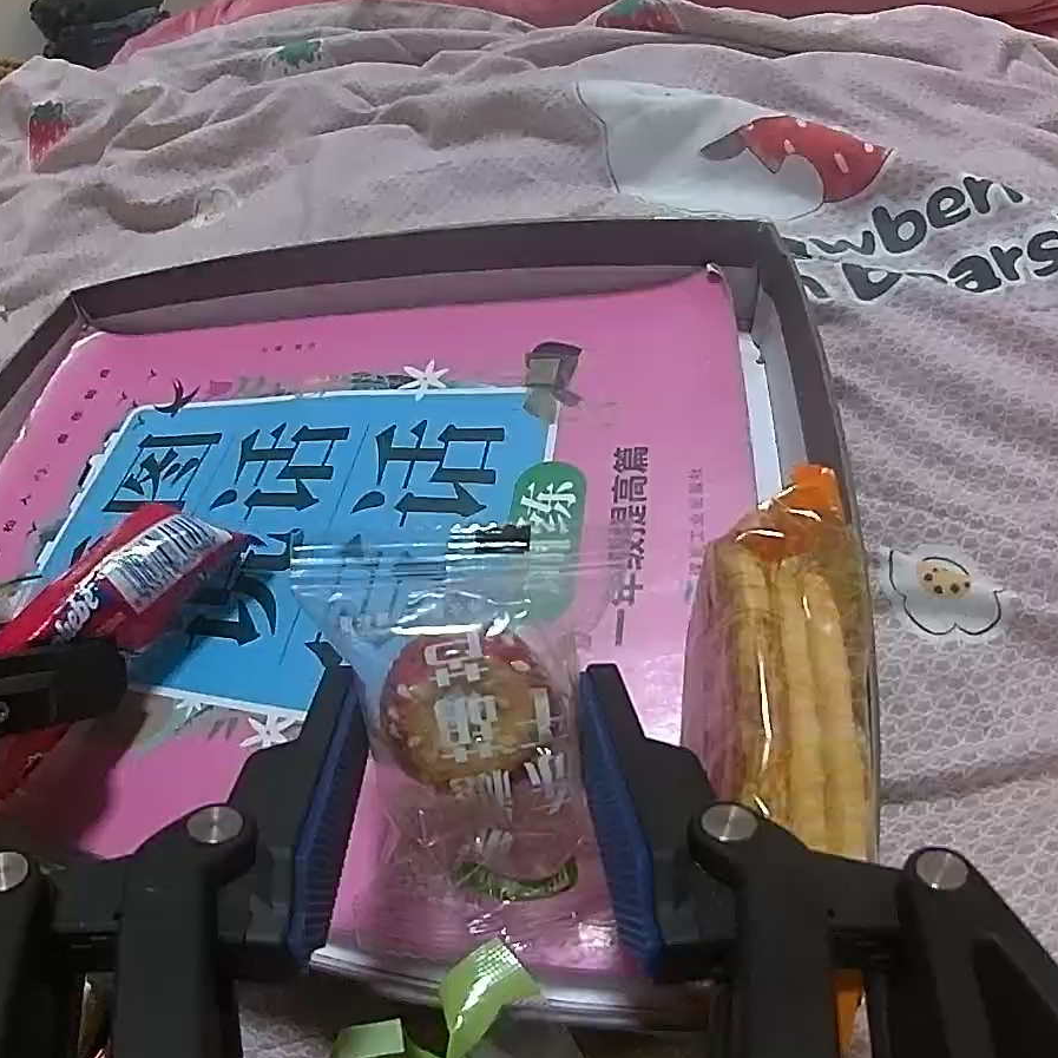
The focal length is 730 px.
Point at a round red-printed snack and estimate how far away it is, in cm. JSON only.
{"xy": [467, 704], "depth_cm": 11.3}
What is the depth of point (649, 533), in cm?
18.0
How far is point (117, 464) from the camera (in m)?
0.247
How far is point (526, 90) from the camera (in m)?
0.325
